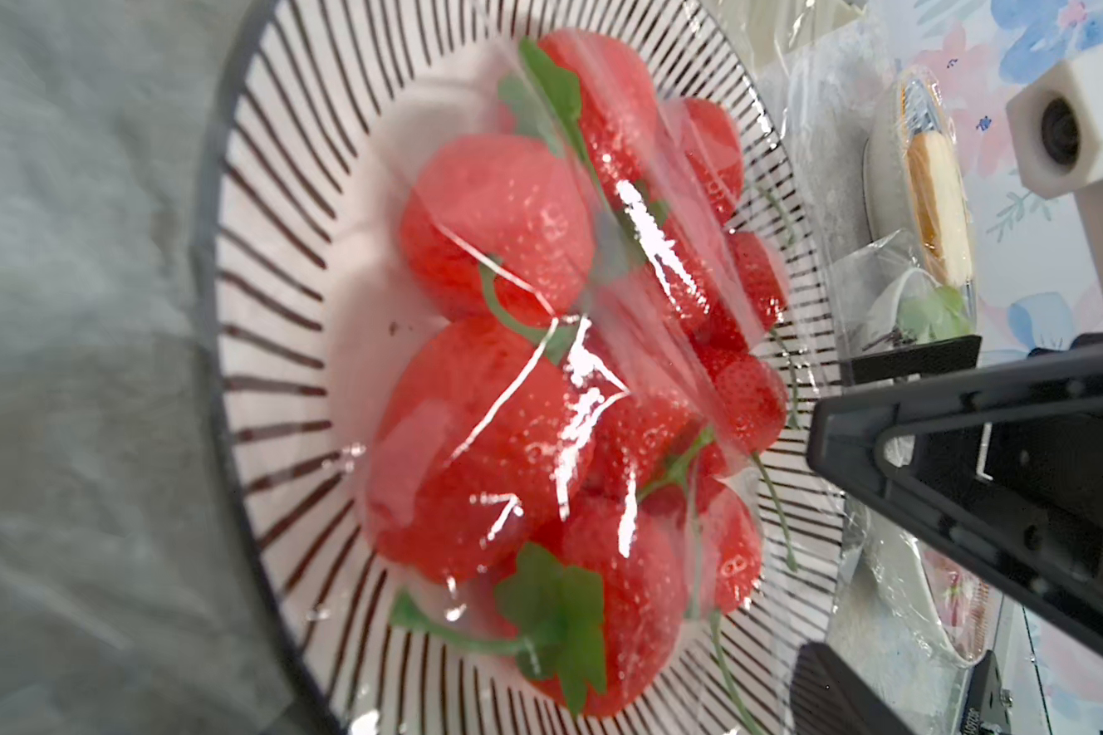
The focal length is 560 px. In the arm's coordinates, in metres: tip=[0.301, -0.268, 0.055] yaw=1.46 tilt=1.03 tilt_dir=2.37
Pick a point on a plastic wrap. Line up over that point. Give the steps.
Plastic wrap: pixel (522, 333)
Where the gripper would land: (592, 663)
Gap right in the image ~ -0.018 m
Gap up in the image ~ 0.050 m
Image right, in the arm's axes = (cos(yaw), sin(yaw)) = (cos(1.46), sin(1.46)) = (0.111, 0.994)
Image up, in the arm's axes = (-sin(yaw), cos(yaw)) = (-0.994, 0.111)
Move = gap right * image right + gap up * image up = -0.018 * (0.111, 0.994) + 0.050 * (-0.994, 0.111) = (-0.052, -0.012) m
Target = tip + move = (0.301, -0.268) + (-0.052, -0.012) = (0.249, -0.280) m
Length of the move = sqrt((-0.052)**2 + (-0.012)**2) = 0.053 m
Lined up to begin with (within 0.02 m)? 0.053 >= 0.02, so no
